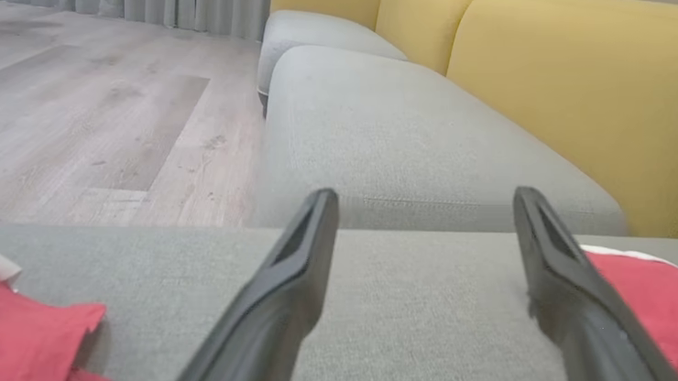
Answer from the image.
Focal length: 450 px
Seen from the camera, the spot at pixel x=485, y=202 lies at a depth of 60.3 cm.
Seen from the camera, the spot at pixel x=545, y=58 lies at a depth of 99.4 cm.
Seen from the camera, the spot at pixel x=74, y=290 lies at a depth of 30.1 cm.
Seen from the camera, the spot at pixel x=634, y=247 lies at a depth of 46.2 cm.
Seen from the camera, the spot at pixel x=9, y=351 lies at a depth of 19.7 cm.
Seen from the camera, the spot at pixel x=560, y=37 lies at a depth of 95.0 cm.
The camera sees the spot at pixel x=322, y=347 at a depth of 26.6 cm.
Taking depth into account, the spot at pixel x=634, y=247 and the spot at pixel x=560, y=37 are 67.0 cm apart.
